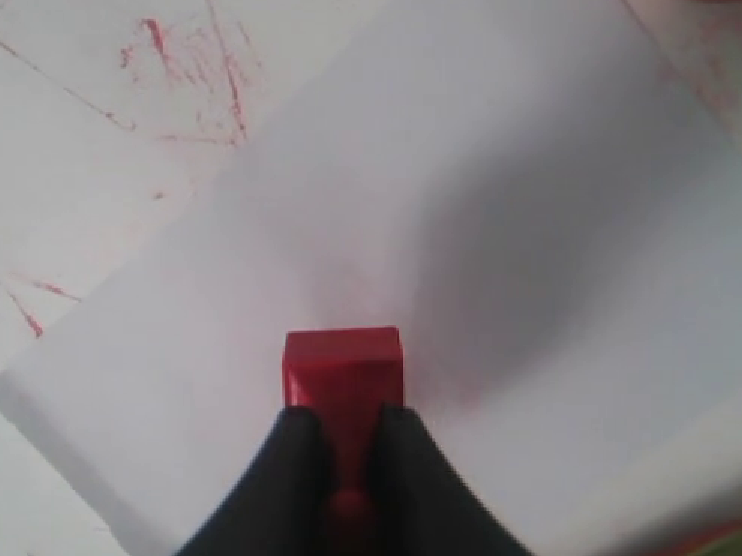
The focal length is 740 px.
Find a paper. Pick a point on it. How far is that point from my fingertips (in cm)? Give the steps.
Where the fingertips would meet: pixel (347, 461), depth: about 12.0 cm
Paper: pixel (496, 182), depth: about 15.3 cm
Ahead = object depth - fingertip depth = 15.3 - 12.0 = 3.3 cm
Right of the fingertips: about 3.1 cm
Down from the fingertips: about -4.9 cm
Distance = sqrt(ahead^2 + right^2 + down^2) = sqrt(3.3^2 + 3.1^2 + (-4.9)^2) = 6.7 cm
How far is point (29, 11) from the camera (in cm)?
14.9
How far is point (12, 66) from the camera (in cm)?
15.1
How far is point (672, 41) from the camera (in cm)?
14.7
